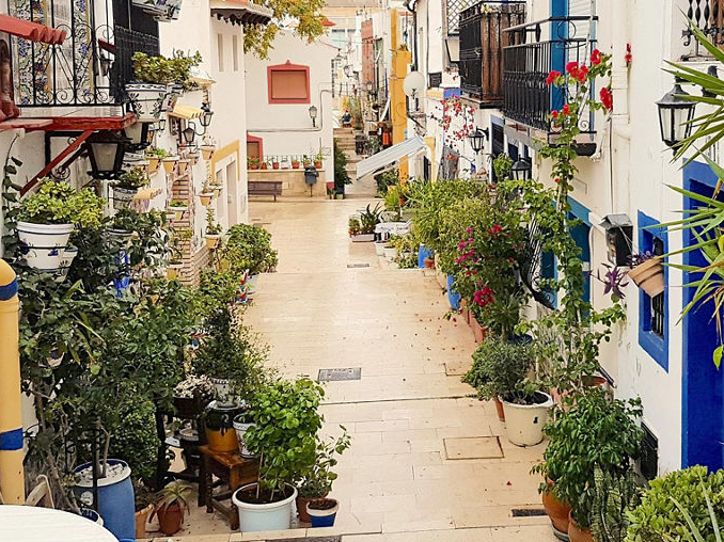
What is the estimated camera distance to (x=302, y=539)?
8721 mm

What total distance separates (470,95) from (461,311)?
4444 millimetres

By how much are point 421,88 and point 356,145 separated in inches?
687

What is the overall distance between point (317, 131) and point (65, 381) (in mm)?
30458

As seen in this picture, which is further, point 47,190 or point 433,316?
point 433,316

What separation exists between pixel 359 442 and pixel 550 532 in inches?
131

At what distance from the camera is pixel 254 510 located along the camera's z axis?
9243 millimetres

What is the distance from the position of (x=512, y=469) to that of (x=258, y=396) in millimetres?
2754

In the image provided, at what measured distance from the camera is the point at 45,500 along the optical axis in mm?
7501

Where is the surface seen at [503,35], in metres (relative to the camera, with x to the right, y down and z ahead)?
(1.79, -2.98, 12.79)

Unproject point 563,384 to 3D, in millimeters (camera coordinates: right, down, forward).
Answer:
(1795, 1010, 9186)

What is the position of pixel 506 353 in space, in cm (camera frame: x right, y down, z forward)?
(157, 89, 1118)

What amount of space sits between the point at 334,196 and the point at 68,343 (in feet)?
97.9

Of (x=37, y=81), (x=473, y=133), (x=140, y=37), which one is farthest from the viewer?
(x=473, y=133)

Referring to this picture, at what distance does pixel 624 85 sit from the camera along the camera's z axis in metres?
8.23

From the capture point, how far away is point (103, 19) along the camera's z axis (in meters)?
12.4

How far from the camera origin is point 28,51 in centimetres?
810

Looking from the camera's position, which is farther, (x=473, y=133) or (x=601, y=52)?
(x=473, y=133)

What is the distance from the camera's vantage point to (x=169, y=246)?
9.75 metres

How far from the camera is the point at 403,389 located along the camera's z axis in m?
13.5

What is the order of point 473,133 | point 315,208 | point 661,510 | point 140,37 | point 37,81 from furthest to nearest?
point 315,208, point 473,133, point 140,37, point 37,81, point 661,510

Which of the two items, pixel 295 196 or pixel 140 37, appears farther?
pixel 295 196

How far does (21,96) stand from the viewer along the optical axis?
7.89 m
